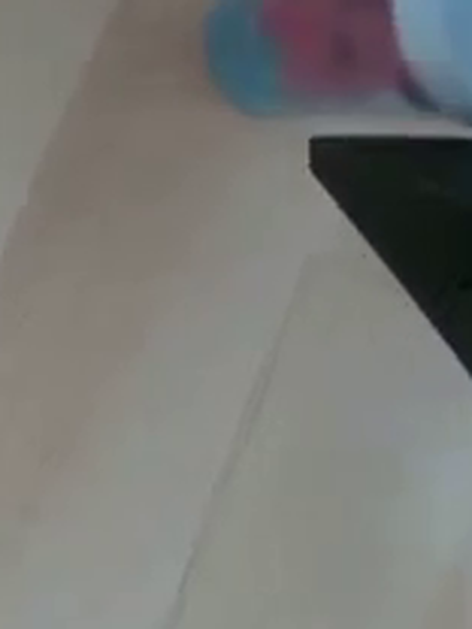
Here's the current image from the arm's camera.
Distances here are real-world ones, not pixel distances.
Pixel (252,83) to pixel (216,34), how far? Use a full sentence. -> A straight line from pixel (252,83) to pixel (216,34) would be 1.1 centimetres long.
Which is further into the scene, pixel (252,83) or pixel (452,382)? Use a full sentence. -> Out of pixel (252,83) and pixel (452,382), the one further from the camera is pixel (452,382).
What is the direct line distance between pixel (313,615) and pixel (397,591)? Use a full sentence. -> A string stretched from pixel (313,615) to pixel (397,591) would measure 1.5 centimetres.
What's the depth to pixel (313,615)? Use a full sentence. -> The distance from the camera to pixel (313,615) is 16.7 centimetres.
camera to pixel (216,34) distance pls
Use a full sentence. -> In this image, the depth of pixel (216,34) is roughly 13.9 centimetres.
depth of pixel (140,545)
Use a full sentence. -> The camera depth at pixel (140,545) is 15.3 centimetres.
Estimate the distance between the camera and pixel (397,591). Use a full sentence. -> From the viewpoint of this photo, pixel (397,591) is 17.3 centimetres away.
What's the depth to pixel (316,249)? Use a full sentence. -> From where the picture was taken, pixel (316,249) is about 15.6 centimetres away.
